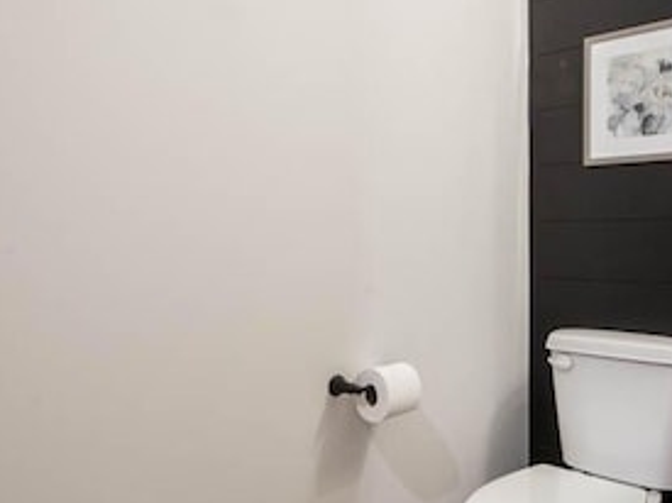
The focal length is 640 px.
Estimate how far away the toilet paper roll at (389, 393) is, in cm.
139.6
